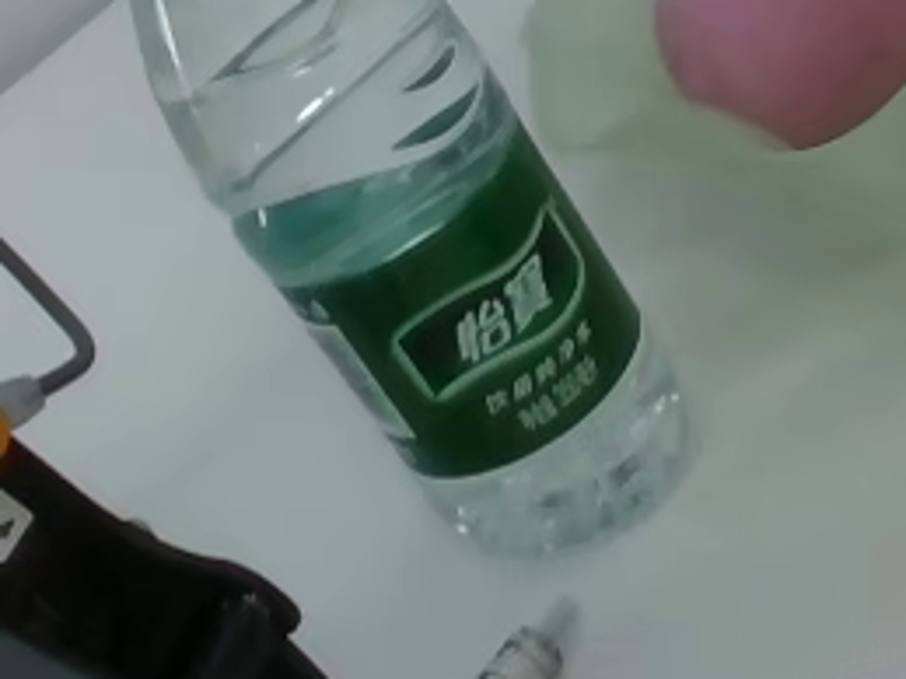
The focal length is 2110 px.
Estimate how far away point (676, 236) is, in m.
0.516
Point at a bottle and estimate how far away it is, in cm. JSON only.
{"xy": [341, 113], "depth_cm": 38.7}
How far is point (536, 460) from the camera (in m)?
0.424
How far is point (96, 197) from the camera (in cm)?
73.8
